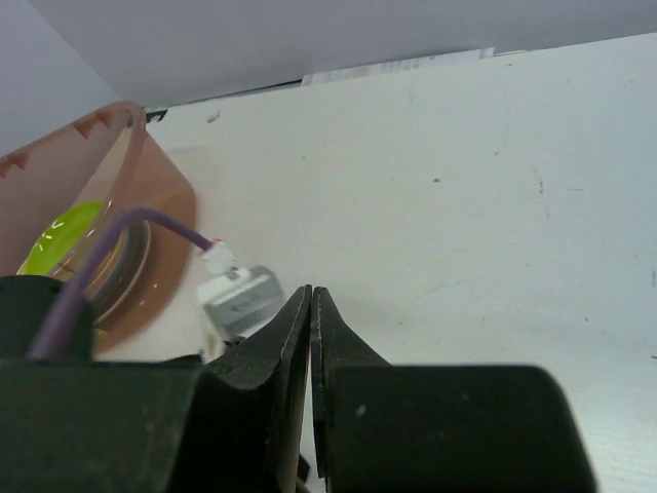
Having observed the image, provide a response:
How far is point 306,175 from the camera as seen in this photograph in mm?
569

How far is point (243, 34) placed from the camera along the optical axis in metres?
0.69

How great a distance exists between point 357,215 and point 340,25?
0.34 meters

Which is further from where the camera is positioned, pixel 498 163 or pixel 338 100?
pixel 338 100

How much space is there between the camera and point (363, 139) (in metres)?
0.56

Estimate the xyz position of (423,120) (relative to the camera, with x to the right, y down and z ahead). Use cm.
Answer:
(12.7, -17.7, 53.8)

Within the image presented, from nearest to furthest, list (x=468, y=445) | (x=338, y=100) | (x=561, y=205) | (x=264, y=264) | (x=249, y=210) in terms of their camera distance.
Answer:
1. (x=468, y=445)
2. (x=561, y=205)
3. (x=264, y=264)
4. (x=249, y=210)
5. (x=338, y=100)

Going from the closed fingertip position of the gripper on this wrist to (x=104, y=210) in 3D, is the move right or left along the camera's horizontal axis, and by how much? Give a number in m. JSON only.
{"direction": "left", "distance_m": 0.234}

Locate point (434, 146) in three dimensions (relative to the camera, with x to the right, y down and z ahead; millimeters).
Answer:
(134, -134, 506)

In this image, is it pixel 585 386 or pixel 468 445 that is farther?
pixel 585 386

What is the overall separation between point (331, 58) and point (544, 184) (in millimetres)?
433

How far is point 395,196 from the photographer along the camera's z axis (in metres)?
0.49

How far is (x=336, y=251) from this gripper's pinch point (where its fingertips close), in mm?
329

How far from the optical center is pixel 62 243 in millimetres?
591

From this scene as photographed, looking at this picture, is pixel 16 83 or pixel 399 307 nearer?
pixel 399 307

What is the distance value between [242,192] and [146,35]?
1.312 feet

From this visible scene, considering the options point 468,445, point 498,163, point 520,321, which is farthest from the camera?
point 498,163

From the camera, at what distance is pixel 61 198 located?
2.288 feet

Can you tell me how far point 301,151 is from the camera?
1.977 feet

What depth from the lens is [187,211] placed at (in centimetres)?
62.3

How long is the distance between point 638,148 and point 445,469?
1.620 feet

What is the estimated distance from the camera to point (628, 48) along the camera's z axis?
0.47 meters

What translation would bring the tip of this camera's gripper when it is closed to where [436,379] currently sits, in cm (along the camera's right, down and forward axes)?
(1.6, -0.6, -11.5)

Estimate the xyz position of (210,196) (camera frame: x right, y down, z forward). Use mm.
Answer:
(-184, -88, 629)

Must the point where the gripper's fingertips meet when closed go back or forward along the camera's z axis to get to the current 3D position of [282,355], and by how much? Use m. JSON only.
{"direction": "back", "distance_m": 0.060}

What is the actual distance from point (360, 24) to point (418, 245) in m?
0.39

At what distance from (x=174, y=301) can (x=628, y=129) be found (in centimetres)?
57.0
